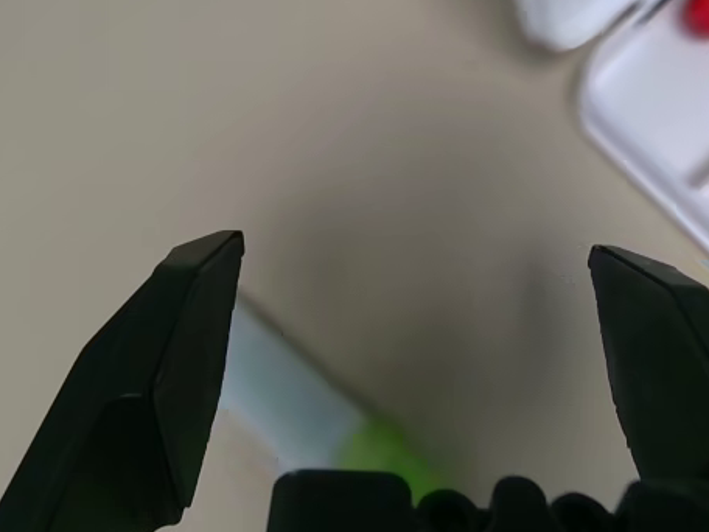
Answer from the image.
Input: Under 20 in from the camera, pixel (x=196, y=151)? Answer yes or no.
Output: yes
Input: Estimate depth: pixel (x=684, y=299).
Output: 3.6 in
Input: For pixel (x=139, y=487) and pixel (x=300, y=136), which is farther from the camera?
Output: pixel (x=300, y=136)
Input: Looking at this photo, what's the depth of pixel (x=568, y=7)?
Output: 6.4 in
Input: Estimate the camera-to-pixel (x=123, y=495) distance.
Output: 3.2 in
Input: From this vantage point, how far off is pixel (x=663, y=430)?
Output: 3.5 in
